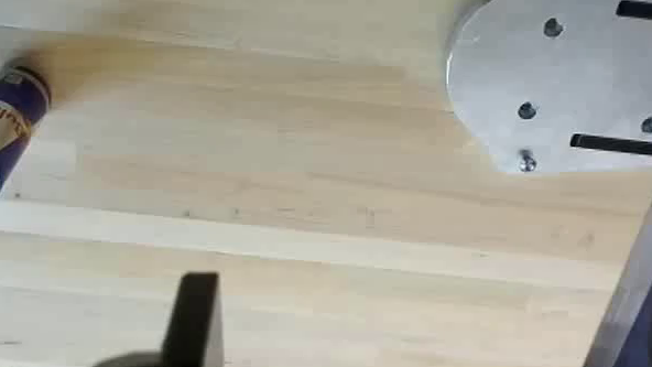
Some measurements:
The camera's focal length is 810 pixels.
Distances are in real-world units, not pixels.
**How far is the spot at (208, 209) away from the spot at (101, 149)?**
10.7 centimetres

**What is the depth value of the spot at (164, 270)?**
75.0 centimetres

**Please give distance of the spot at (619, 352) from the spot at (422, 120).**
124.8 centimetres

**What's the z-distance of the spot at (321, 187) from the camera?**
70.2 centimetres

**Determine whether the spot at (208, 209) is located at a distance greater than 31 centimetres from the camera. (yes/no)**
Yes

